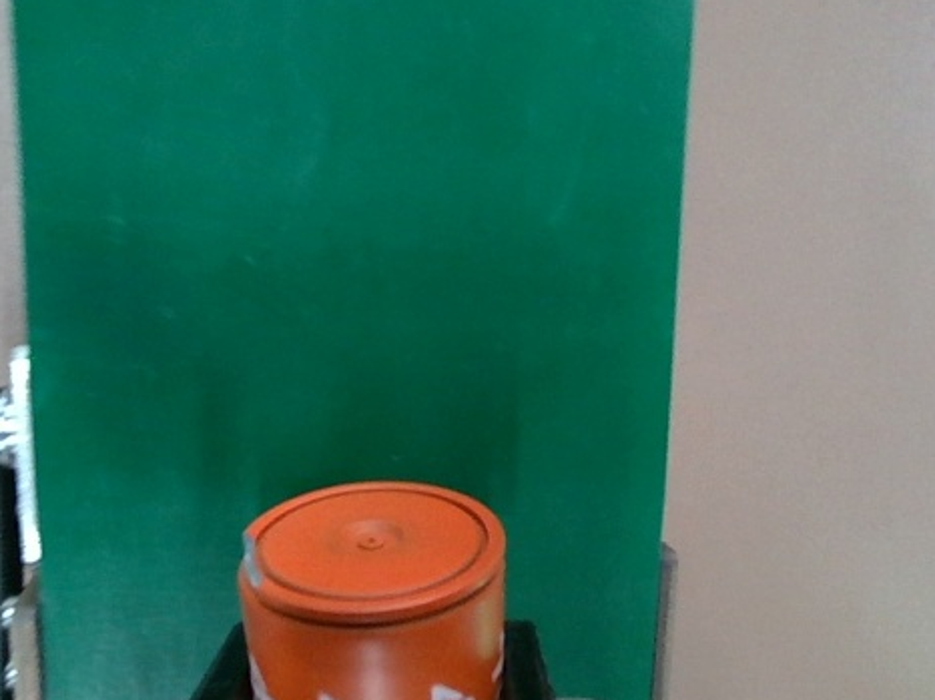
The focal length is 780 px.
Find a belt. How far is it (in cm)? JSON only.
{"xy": [348, 181], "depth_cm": 17.0}
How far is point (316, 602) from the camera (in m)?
0.113
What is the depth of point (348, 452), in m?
0.179
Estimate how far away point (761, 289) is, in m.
0.281
